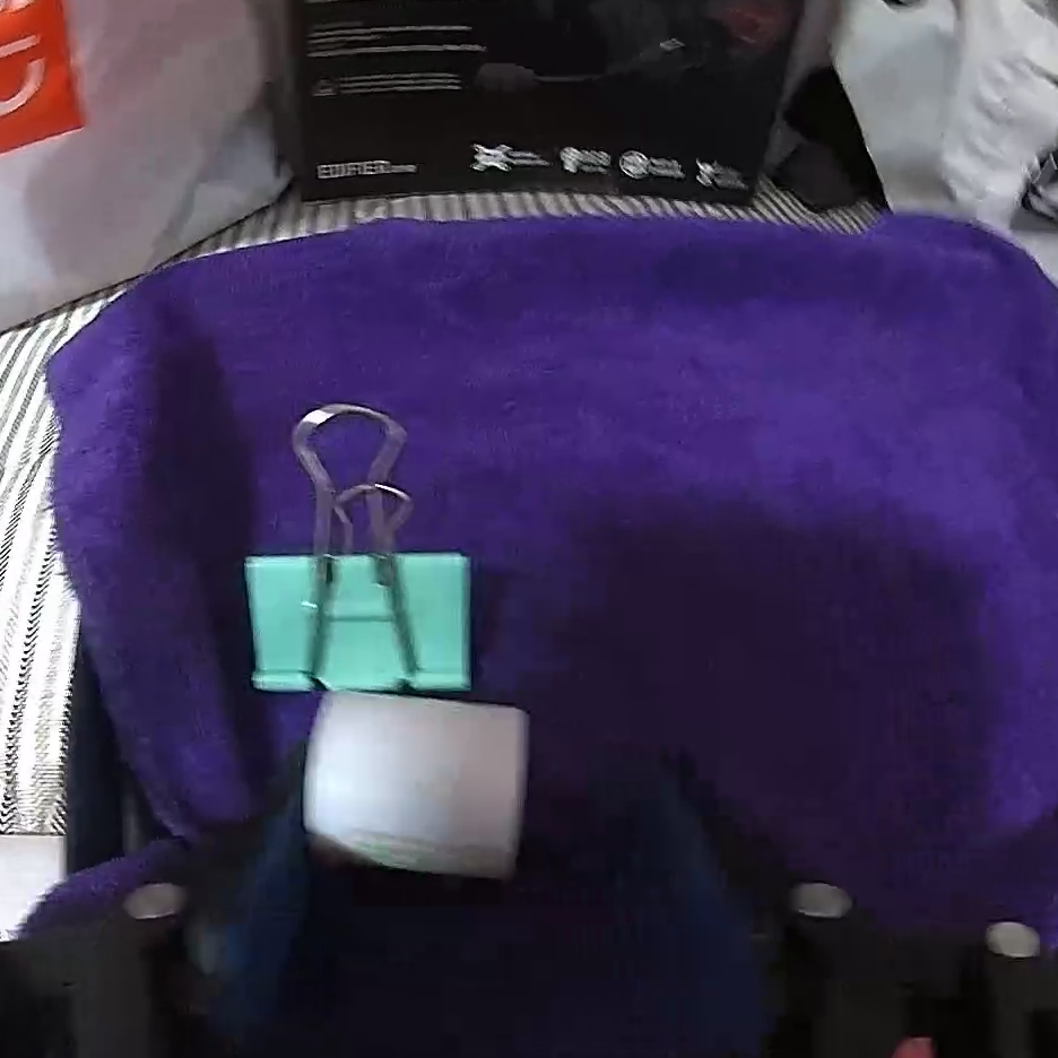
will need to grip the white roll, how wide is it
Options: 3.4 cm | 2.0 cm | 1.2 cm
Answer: 3.4 cm
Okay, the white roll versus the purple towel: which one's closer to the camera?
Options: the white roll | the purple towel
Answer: the white roll
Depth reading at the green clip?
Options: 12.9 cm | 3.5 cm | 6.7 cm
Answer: 12.9 cm
